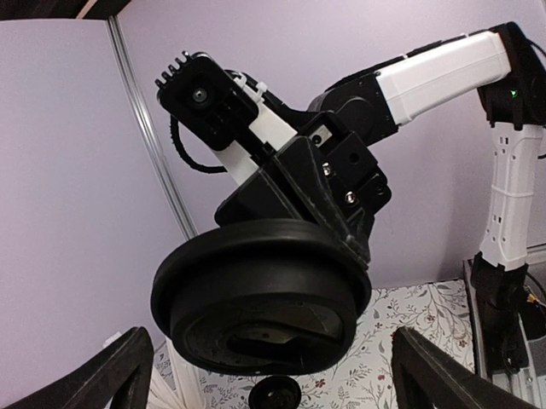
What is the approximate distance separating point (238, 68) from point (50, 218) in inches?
21.70

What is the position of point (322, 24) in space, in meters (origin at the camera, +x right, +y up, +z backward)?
(0.105, 0.362, -0.517)

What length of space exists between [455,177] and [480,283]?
0.839 feet

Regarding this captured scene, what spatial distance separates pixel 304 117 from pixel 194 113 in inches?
4.01

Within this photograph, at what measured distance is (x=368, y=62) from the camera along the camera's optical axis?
0.51 m

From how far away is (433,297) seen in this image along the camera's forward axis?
50.5cm

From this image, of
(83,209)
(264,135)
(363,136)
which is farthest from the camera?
(83,209)

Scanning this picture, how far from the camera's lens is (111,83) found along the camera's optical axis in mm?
713

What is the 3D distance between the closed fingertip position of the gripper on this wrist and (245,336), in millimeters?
11

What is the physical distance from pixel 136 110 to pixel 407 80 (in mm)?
776

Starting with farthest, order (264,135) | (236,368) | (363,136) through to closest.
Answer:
(363,136)
(264,135)
(236,368)

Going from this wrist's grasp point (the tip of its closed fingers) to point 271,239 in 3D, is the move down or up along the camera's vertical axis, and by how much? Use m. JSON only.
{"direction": "up", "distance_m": 0.041}

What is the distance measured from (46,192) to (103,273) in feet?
0.78

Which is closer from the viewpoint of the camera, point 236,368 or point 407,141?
point 236,368

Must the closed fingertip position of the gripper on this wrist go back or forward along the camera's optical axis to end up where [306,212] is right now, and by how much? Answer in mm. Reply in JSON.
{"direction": "forward", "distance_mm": 34}

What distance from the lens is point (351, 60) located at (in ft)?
1.72

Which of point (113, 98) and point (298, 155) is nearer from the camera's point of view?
point (298, 155)

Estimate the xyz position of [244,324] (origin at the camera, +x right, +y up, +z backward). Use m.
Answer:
(-0.009, -0.042, -0.091)

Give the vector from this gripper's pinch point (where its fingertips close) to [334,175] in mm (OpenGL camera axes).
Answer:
(37, 66, -72)

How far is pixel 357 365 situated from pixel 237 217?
1.370 ft

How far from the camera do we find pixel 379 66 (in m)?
0.23

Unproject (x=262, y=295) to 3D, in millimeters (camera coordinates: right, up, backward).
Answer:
(-2, -27, -79)

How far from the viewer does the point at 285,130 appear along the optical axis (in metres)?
0.18

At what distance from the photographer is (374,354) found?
441 mm

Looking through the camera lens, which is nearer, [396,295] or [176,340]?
[176,340]

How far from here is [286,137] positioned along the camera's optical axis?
17.6cm

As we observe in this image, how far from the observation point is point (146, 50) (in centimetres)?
70.6
